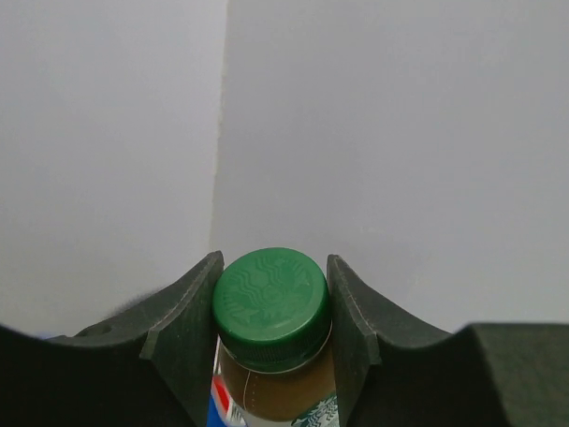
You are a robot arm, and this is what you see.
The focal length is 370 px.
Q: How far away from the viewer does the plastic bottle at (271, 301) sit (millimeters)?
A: 119 mm
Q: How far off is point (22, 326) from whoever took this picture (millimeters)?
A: 338 mm
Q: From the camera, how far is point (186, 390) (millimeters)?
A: 93 mm
